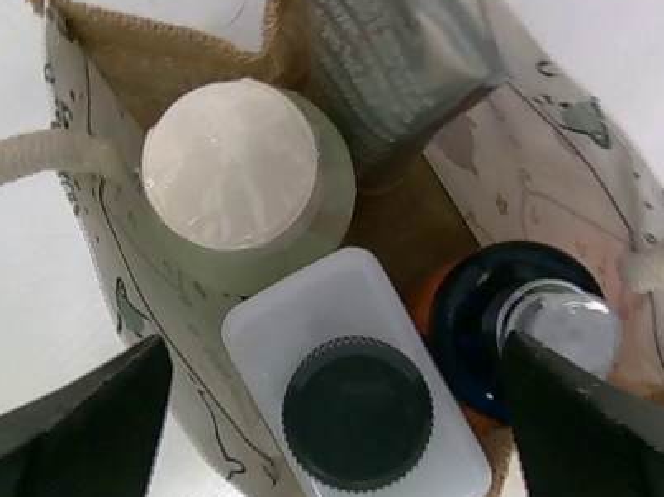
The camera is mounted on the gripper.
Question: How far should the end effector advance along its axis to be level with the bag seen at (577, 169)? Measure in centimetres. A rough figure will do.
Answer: 6 cm

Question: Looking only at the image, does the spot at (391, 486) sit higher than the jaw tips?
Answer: nope

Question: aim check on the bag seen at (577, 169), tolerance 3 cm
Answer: nope

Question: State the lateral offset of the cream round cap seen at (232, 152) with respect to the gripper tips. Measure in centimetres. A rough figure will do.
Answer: left by 3 cm

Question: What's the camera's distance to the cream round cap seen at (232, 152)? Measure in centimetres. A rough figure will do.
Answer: 17 cm

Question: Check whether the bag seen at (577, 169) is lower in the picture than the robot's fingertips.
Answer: nope

